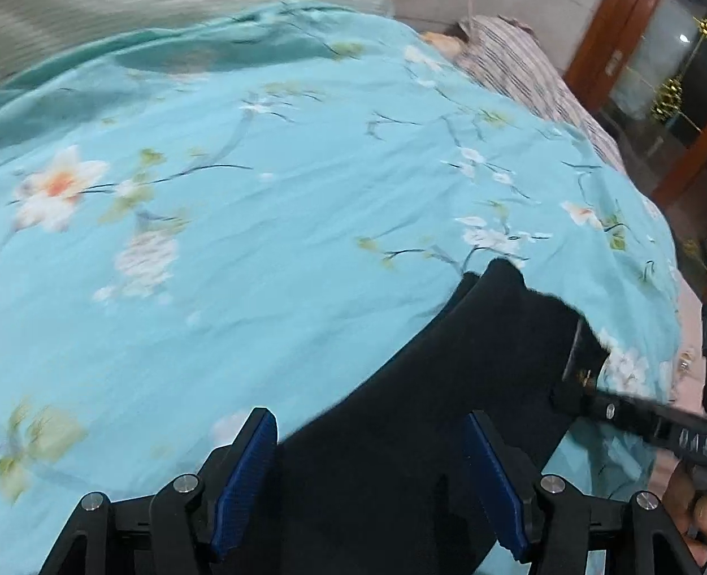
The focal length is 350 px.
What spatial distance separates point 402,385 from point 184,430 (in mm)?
120

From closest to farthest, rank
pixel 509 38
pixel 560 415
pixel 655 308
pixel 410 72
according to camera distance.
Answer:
pixel 560 415, pixel 655 308, pixel 410 72, pixel 509 38

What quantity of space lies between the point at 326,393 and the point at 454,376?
0.231 ft

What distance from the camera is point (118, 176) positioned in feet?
0.830

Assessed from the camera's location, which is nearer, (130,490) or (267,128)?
(130,490)

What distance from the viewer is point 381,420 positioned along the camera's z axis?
0.162 metres

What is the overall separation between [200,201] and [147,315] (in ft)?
0.327

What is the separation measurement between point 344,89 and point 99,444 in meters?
0.426

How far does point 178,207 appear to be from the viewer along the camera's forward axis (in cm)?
24.3

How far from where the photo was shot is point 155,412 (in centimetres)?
16.4

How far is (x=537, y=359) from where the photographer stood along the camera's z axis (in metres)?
0.191

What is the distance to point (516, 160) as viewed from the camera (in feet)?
1.238

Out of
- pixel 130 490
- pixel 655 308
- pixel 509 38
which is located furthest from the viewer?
pixel 509 38

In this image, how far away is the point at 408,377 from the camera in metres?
0.174

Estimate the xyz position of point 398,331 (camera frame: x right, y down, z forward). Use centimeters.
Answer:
(2.8, 2.7, 21.4)

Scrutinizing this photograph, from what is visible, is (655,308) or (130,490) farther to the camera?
(655,308)

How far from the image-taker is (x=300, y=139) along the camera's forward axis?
1.006 feet

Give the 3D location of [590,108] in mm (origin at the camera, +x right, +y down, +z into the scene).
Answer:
(1291, -1046, 1427)

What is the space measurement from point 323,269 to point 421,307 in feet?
0.227

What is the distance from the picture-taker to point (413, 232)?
266mm

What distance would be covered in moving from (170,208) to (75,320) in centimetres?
11.1

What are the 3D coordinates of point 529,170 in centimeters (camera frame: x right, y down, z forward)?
(21.0, -14.7, 37.0)

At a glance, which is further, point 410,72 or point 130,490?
point 410,72
